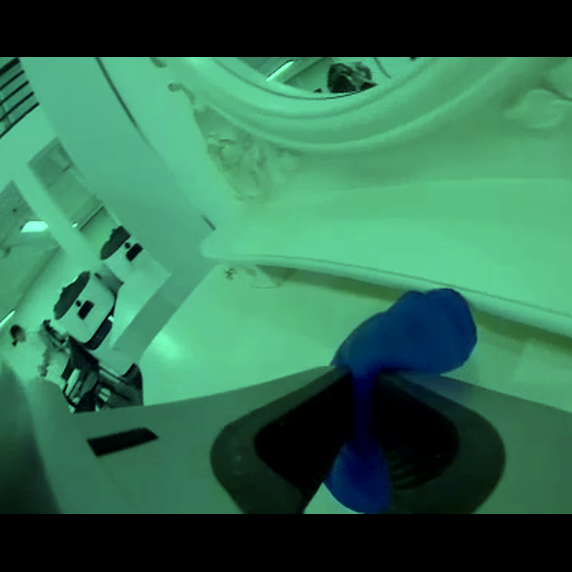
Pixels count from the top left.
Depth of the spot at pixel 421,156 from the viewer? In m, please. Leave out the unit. 0.154
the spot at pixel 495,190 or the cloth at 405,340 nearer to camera cloth at 405,340
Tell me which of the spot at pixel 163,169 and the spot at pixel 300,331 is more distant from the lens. spot at pixel 163,169
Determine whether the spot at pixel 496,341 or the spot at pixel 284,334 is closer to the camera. spot at pixel 496,341
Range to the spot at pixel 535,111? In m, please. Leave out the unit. 0.060
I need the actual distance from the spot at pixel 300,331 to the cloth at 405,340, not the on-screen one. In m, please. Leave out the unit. 0.199
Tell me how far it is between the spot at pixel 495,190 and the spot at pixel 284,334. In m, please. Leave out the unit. 0.282
